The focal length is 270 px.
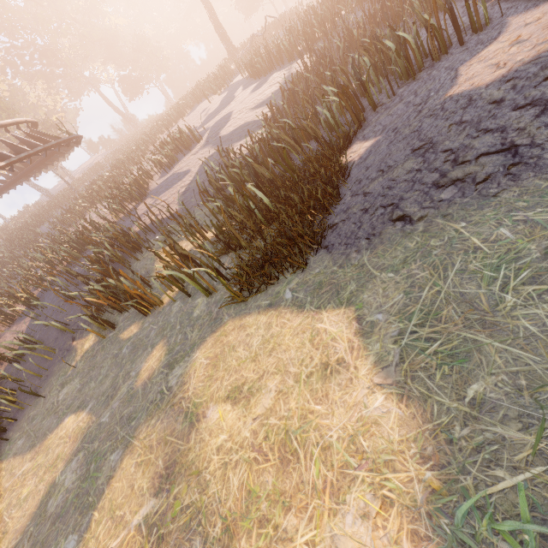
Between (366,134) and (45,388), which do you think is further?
(45,388)

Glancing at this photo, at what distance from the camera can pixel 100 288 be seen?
8.35 metres

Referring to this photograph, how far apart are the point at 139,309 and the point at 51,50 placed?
59.3 m

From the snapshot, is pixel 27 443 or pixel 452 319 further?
pixel 27 443

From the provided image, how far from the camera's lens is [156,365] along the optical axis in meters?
5.05

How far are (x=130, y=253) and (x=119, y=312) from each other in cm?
214

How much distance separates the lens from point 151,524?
2.70m

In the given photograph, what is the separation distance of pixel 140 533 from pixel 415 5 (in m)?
14.5

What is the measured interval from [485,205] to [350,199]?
208cm

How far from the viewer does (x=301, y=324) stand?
10.7ft

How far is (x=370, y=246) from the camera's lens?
3.43 metres

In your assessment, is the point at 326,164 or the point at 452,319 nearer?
the point at 452,319

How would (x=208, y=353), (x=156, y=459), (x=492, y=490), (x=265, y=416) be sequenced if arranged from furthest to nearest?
1. (x=208, y=353)
2. (x=156, y=459)
3. (x=265, y=416)
4. (x=492, y=490)

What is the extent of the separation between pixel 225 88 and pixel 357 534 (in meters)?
26.9

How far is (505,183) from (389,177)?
5.56 feet

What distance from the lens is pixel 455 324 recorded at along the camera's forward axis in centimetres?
213

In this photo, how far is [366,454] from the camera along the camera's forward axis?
6.33ft

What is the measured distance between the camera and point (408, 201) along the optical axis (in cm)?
354

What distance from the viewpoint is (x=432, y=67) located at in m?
6.27

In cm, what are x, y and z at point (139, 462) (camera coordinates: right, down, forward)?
(-171, 239, 347)

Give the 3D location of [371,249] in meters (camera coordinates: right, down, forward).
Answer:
(1.20, -0.30, 3.38)

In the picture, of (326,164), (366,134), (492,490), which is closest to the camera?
(492,490)

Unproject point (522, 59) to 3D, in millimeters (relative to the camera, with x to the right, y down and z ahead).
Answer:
(3699, -3189, 4074)
